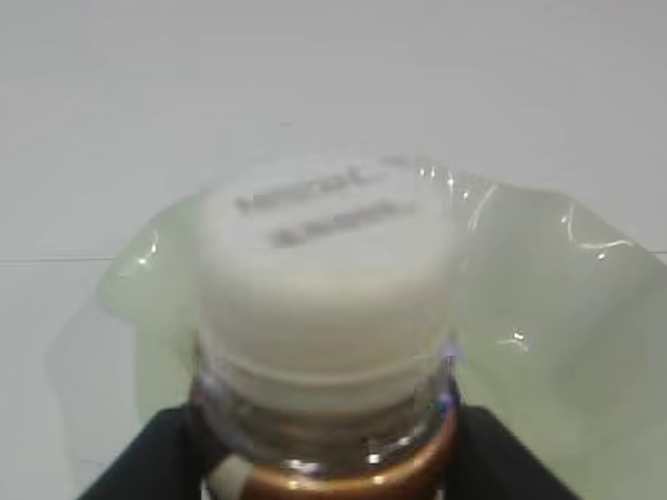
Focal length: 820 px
1. Is the plate near [609, 250] sitting left or right of the fingertips?
right
2. After a 10 centimeters push forward along its pointing axis, is the end effector still shy of the plate near [609, 250]? True or false?
true
3. How far are you from the coffee near [327, 276]? Measure from the fingertips.
about 4.7 centimeters
